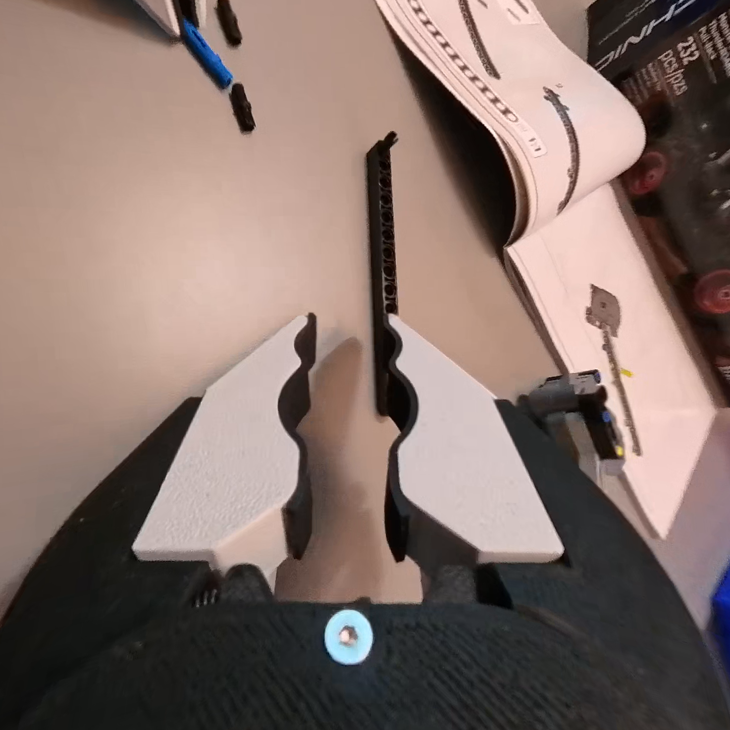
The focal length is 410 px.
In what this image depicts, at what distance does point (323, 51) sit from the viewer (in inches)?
6.86

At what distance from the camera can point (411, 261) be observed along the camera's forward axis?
7.34 inches

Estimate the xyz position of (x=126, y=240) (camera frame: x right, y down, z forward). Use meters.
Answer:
(-0.077, -0.040, 0.126)

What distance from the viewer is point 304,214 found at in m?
0.160

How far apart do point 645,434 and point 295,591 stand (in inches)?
9.22

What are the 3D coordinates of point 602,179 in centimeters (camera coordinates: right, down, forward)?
(13.4, -10.6, 23.5)

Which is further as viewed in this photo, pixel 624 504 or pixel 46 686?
pixel 624 504

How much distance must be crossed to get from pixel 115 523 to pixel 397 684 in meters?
0.049

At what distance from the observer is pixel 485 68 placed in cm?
20.8

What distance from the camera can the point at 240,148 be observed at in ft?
0.490

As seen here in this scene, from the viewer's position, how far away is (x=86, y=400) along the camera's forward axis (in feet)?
0.381

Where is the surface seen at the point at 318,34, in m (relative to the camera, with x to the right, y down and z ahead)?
(-0.021, -0.146, 0.174)

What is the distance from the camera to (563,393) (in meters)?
0.193

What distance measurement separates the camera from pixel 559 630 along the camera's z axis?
5.6 cm

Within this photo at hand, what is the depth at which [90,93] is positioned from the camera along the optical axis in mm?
125

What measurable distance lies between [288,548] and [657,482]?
270 millimetres

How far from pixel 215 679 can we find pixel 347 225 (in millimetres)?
157

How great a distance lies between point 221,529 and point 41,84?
0.479 feet

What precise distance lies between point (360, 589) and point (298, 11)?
0.782 ft
